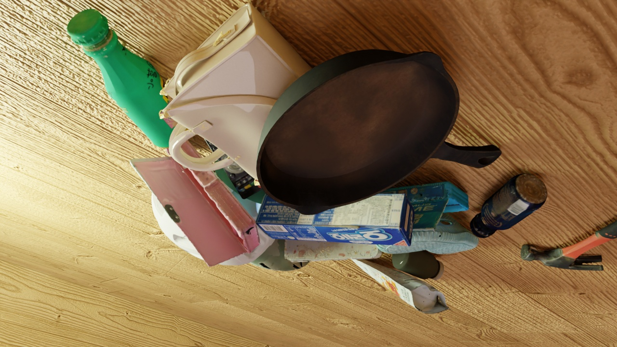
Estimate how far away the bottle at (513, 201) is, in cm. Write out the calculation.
Endpoints: (470, 230), (542, 181)
Physical span ≈ 13.5 cm
Apparent span = √((542 − 470)² + (230 − 181)²) = 87 px
Focal length ≈ 440 px
Distance from the camera = focal length × physical span / apparent span = 440 × 13.5 / 87 = 68.3 cm
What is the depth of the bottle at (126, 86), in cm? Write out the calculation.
Endpoints: (74, 15), (171, 131)
Physical span ≈ 19.8 cm
Apparent span = √((171 − 74)² + (131 − 15)²) = 151 px
Distance from the camera = focal length × physical span / apparent span = 440 × 19.8 / 151 = 57.7 cm
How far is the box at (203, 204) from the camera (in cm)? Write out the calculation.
Endpoints: (159, 157), (241, 255)
Physical span ≈ 19.7 cm
Apparent span = √((241 − 159)² + (255 − 157)²) = 128 px
Distance from the camera = focal length × physical span / apparent span = 440 × 19.7 / 128 = 67.7 cm
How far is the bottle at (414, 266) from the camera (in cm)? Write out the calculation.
Endpoints: (392, 263), (443, 265)
Physical span ≈ 11.1 cm
Apparent span = √((443 − 392)² + (265 − 263)²) = 51 px
Distance from the camera = focal length × physical span / apparent span = 440 × 11.1 / 51 = 95.8 cm
